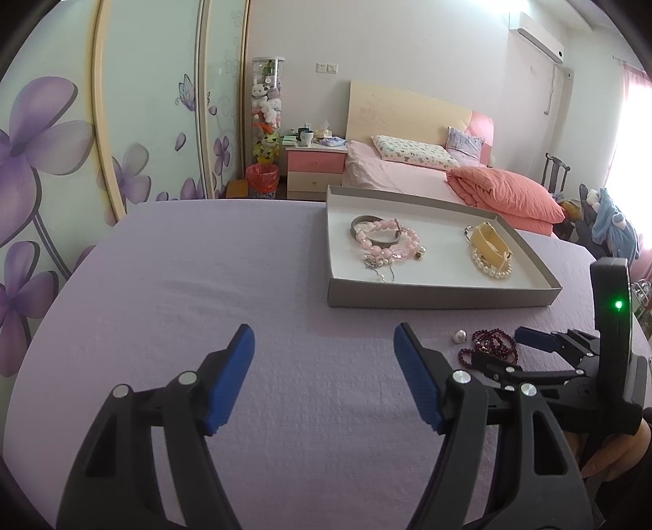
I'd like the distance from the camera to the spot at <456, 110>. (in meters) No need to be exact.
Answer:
1.74 m
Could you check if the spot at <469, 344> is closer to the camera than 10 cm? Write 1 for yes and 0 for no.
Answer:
0
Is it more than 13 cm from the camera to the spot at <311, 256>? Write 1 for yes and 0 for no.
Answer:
1
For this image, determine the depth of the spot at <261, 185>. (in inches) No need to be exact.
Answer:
68 in
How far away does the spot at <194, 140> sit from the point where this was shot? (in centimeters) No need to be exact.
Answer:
108 cm
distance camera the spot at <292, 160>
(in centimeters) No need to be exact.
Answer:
177 cm
